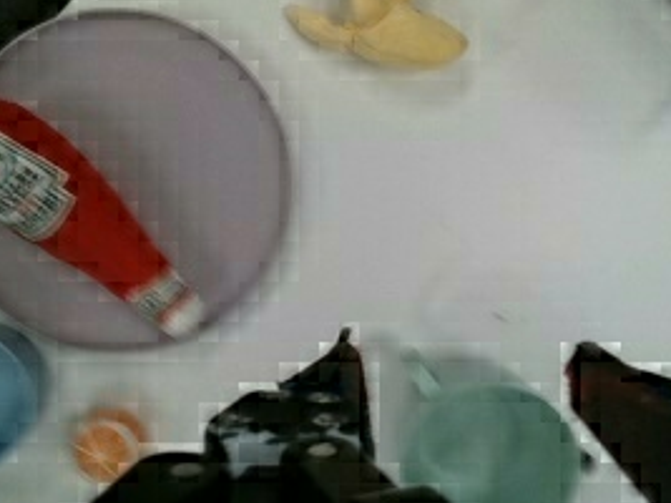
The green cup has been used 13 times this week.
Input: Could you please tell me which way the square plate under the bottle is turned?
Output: The plate under the bottle is round, not square.
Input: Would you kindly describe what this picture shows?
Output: A robot gripper is positioned around a green cup on a white surface, with a bottle lying on a round plate, a yellowish object, a small orange item and part of a blue object nearby.
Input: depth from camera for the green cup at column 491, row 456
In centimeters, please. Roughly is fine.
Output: Roughly 60 cm.
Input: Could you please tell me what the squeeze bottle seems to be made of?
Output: Probably plastic
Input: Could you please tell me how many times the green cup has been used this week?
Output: The green cup has been used 13 times this week.
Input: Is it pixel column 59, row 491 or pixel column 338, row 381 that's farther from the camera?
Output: Pixel column 59, row 491, it's more distant.
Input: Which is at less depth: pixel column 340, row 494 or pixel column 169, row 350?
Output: Looks like pixel column 340, row 494.
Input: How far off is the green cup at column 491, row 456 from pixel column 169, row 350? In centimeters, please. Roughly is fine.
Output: 26 cm or so.
